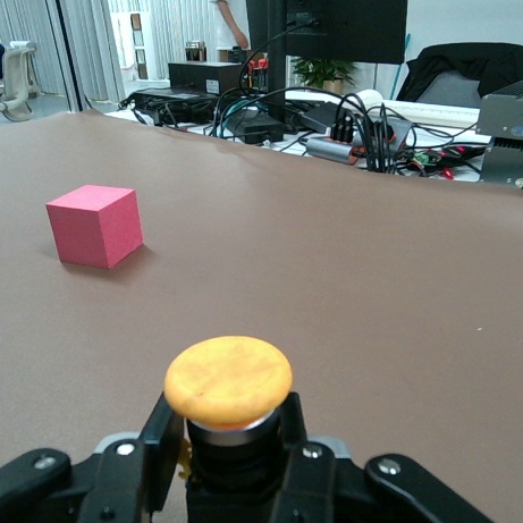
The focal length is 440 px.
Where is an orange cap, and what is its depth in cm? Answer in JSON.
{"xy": [228, 384], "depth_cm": 12.6}
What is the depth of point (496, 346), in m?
0.30
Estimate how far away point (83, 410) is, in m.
0.26
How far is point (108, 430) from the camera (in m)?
0.25
